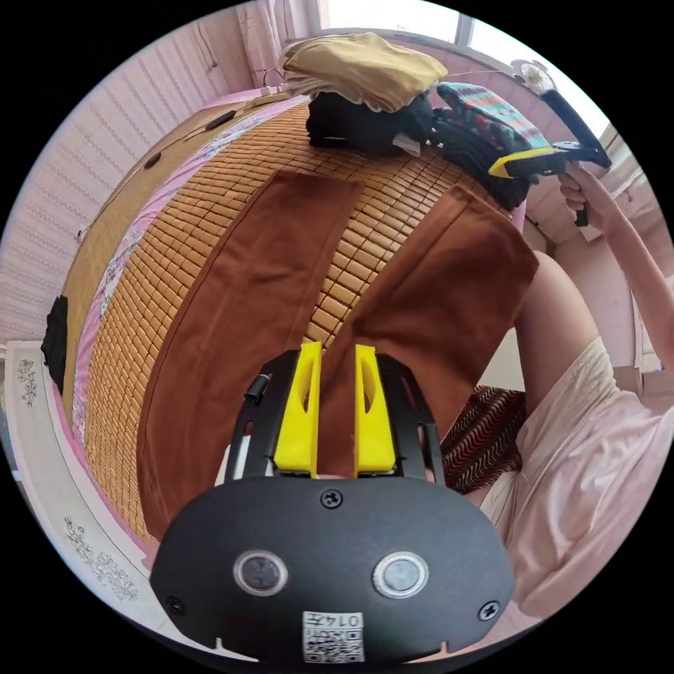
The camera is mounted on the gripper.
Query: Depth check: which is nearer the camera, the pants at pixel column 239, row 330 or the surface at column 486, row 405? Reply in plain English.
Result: Between the pants at pixel column 239, row 330 and the surface at column 486, row 405, the one more in the foreground is the pants at pixel column 239, row 330.
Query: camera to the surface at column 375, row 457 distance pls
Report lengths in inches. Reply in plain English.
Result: Looking through the camera, the surface at column 375, row 457 is about 2.5 in away.
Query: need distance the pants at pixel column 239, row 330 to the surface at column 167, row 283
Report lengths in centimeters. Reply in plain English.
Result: Straight-line distance, the pants at pixel column 239, row 330 to the surface at column 167, row 283: 25.7 cm.
